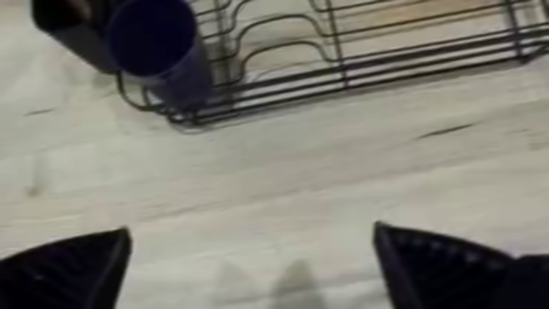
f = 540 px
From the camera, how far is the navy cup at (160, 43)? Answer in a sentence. The navy cup at (160, 43) lies at roughly 0.486 m from the camera.
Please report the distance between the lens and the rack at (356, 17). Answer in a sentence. The z-distance from the camera to the rack at (356, 17) is 0.550 m.
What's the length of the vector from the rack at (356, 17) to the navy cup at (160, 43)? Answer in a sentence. The rack at (356, 17) and the navy cup at (160, 43) are 0.196 m apart.
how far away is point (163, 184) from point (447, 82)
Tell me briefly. The distance separating point (447, 82) and point (163, 184) is roughly 0.287 m.
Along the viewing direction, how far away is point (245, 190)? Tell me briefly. The picture puts point (245, 190) at a depth of 0.516 m.
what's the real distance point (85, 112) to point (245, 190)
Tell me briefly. Between point (85, 112) and point (245, 190), the distance is 0.190 m.
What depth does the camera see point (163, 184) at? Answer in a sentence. From the viewpoint of this photo, point (163, 184) is 0.526 m away.
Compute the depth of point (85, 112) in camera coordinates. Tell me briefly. From the lens, point (85, 112) is about 0.555 m away.
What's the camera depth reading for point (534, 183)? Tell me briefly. The picture puts point (534, 183) at a depth of 0.493 m.
